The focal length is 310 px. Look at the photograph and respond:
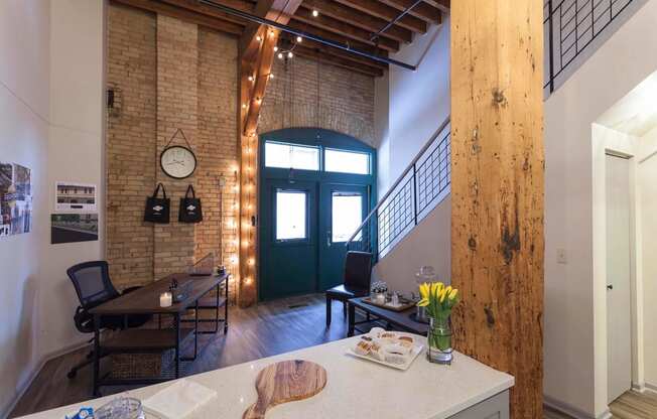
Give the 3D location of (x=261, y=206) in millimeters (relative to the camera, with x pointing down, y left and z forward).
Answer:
(-44, 1166, 5434)

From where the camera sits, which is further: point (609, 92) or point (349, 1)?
point (349, 1)

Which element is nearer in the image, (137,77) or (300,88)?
(137,77)

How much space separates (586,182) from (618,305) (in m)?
1.16

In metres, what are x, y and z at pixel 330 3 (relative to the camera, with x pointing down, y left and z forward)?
(-3.05, -0.02, 4.61)

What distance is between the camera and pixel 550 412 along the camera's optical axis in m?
2.45

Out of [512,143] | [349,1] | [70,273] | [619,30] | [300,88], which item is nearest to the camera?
[512,143]

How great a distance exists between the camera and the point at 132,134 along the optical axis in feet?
14.6

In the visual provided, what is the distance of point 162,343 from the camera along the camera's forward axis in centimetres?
262

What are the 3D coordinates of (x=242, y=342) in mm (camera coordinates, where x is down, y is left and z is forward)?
(1607, 1037, 3758)

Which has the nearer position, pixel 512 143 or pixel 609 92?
pixel 512 143

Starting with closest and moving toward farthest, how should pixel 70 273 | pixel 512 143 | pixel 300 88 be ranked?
pixel 512 143, pixel 70 273, pixel 300 88

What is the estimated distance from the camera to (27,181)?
2.83 metres

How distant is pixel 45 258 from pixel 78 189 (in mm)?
814

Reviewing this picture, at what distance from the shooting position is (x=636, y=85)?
204 cm

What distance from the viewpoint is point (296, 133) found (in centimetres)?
577

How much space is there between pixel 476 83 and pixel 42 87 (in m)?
4.14

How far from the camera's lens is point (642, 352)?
2.77 meters

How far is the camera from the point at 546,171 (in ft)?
8.31

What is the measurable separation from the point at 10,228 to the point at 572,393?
458 cm

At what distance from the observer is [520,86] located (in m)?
1.30

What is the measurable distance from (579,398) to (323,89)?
18.8 feet

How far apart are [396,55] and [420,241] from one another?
155 inches
